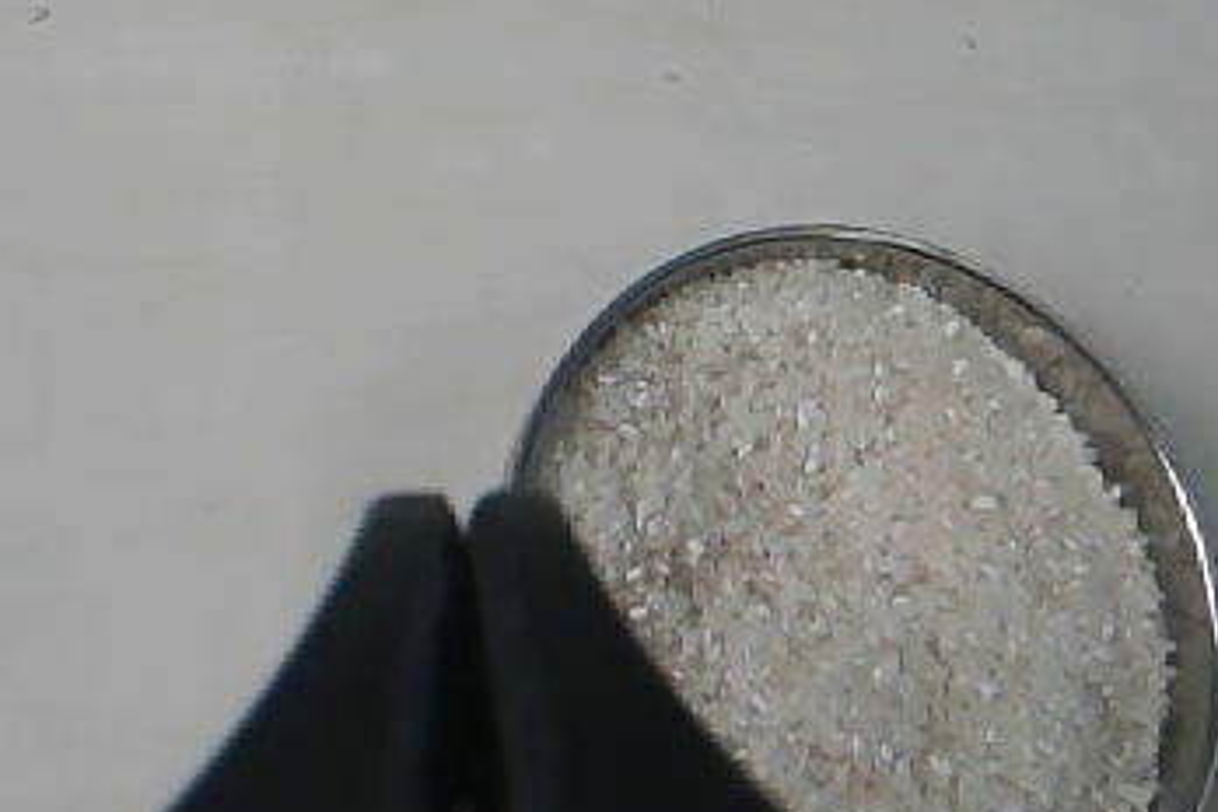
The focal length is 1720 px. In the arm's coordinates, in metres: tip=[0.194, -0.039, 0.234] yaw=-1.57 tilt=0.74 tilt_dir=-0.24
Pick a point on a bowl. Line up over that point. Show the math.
Bowl: pixel (1174, 519)
Where the gripper would land: (180, 745)
Offset right in the image ≈ 0.188 m
Offset up in the image ≈ 0.043 m
Image right, in the arm's axes = (cos(yaw), sin(yaw)) = (cos(-1.57), sin(-1.57)) = (0.001, -1.000)
Image up, in the arm's axes = (-sin(yaw), cos(yaw)) = (1.000, 0.001)
Move = offset right * image right + offset up * image up = 0.188 * (0.001, -1.000) + 0.043 * (1.000, 0.001) = (0.043, -0.188) m
Target = tip + move = (0.194, -0.039) + (0.043, -0.188) = (0.237, -0.227) m
Length of the move = sqrt(0.043^2 + (-0.188)^2) = 0.193 m
Lined up before moving (within 0.02 m)? 0.193 >= 0.02, so no
